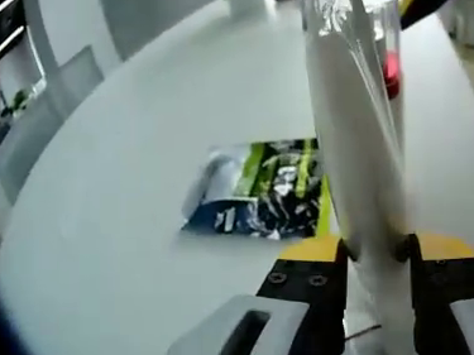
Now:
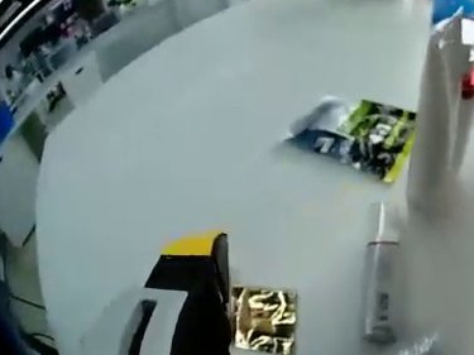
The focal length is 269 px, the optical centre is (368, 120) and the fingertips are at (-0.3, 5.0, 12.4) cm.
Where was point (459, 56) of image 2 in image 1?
[362, 30]
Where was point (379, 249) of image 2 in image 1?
[355, 345]
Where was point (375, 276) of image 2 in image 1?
out of view
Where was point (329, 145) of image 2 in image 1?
[232, 219]
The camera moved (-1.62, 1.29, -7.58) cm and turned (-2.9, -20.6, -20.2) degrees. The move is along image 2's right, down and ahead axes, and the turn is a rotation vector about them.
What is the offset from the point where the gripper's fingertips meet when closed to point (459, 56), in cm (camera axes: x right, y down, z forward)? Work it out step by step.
Same point in image 1: (362, 30)
Lens distortion: too large to triangulate
Depth ≈ 15.7 cm
Right of the camera ≈ 5.6 cm
Down from the camera ≈ -4.0 cm
Offset = (right, down, depth) − fingertips = (5.6, -4.0, 15.7) − (-0.3, 5.0, 12.4) = (5.9, -9.0, 3.3) cm
Between the fingers? no
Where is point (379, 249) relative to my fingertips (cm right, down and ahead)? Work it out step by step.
Same point in image 1: (355, 345)
Lens distortion: too large to triangulate
Depth ≈ 19.7 cm
Right of the camera ≈ 0.9 cm
Down from the camera ≈ 10.3 cm
Offset = (right, down, depth) − fingertips = (0.9, 10.3, 19.7) − (-0.3, 5.0, 12.4) = (1.2, 5.3, 7.3) cm
Between the fingers? no
